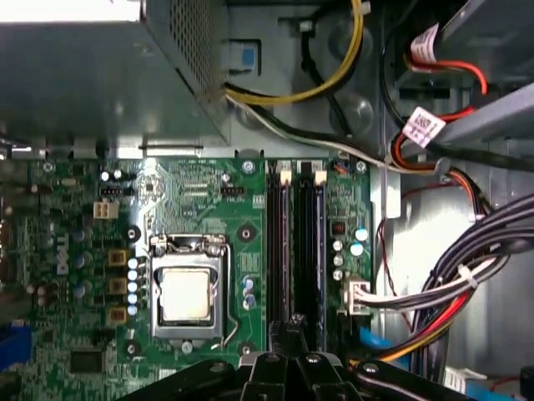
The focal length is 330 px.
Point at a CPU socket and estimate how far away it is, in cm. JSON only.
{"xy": [189, 265], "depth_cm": 21.0}
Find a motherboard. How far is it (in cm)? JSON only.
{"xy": [156, 266], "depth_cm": 21.0}
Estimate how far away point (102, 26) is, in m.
0.077
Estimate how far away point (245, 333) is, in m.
0.213
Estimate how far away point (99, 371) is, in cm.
21.3
